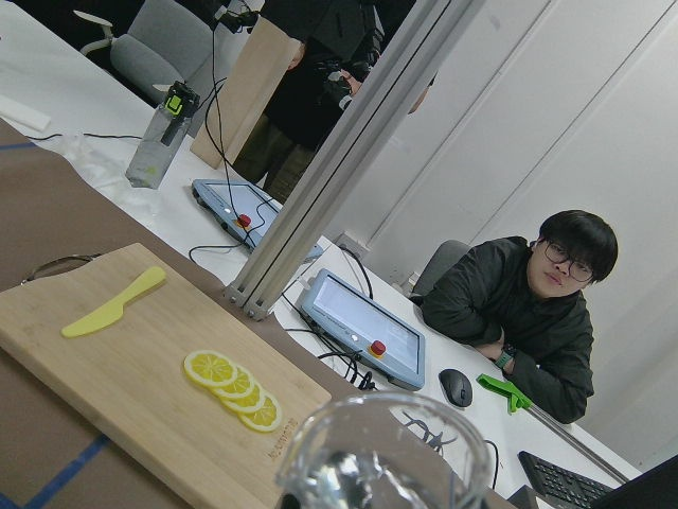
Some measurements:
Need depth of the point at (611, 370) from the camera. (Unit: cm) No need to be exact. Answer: roughly 235cm
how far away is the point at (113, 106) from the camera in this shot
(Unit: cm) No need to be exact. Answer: roughly 127cm
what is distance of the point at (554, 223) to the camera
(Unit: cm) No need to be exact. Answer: roughly 126cm
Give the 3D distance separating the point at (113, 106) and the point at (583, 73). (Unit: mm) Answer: roughly 1975mm
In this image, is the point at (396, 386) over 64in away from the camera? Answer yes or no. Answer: no
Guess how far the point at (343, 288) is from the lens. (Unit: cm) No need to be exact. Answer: roughly 113cm
